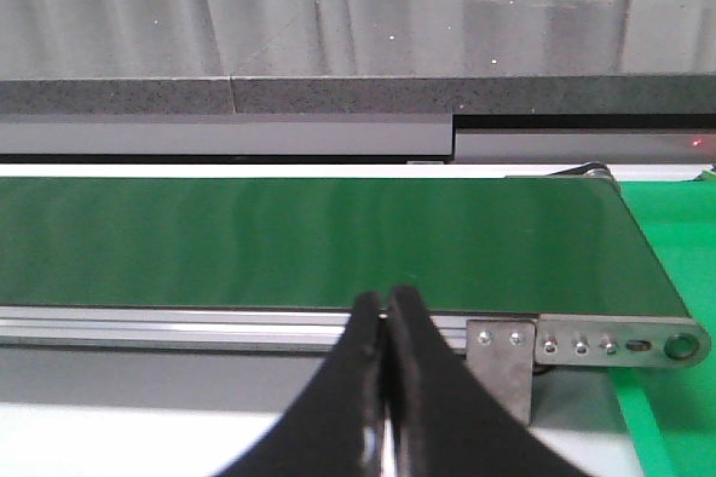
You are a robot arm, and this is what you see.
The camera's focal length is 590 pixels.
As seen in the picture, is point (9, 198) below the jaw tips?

No.

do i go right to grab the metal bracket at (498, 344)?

Yes.

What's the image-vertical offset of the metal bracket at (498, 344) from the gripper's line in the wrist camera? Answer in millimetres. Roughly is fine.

Down: 114mm.

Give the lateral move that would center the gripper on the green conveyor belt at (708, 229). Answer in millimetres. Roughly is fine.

Right: 257mm.

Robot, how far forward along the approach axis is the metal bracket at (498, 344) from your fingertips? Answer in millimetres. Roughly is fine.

Approximately 152mm.

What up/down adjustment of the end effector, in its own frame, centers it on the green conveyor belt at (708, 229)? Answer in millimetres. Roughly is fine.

Down: 141mm.

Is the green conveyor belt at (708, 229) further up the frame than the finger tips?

Yes.

